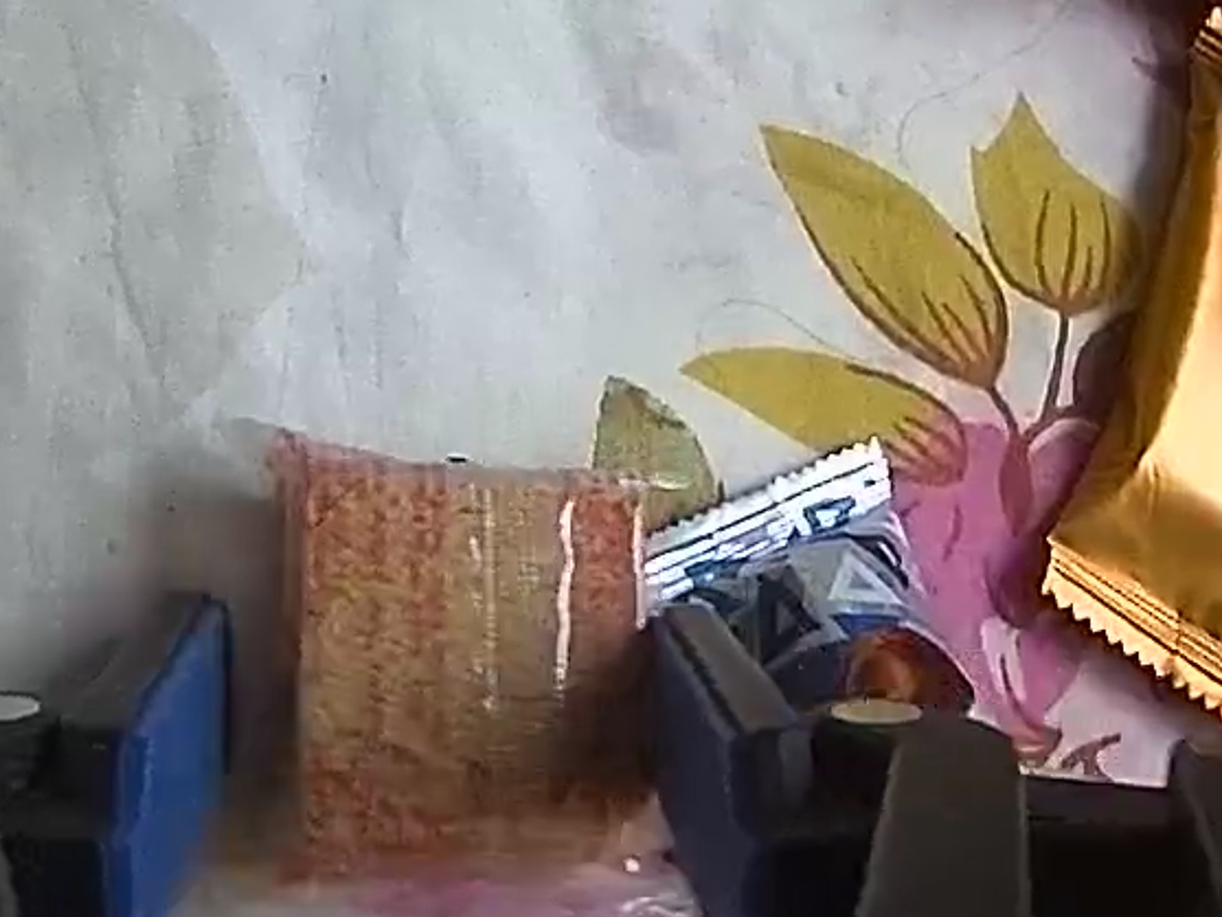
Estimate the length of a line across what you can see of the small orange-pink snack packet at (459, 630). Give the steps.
Real size ≈ 3.8 cm
Edges: (459, 466), (459, 865)
Size in the image = 865 - 466 = 399 px
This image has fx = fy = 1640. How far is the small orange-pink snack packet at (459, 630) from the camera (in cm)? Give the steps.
Depth = focal length × real size / size in the image = 1640 × 3.8 / 399 = 15.6 cm
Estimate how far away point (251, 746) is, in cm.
16.1
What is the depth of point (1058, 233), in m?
0.219
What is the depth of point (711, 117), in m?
0.210
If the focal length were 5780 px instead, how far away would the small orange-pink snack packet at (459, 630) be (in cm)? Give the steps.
Depth = focal length × real size / size in the image = 5780 × 3.8 / 399 = 55.0 cm
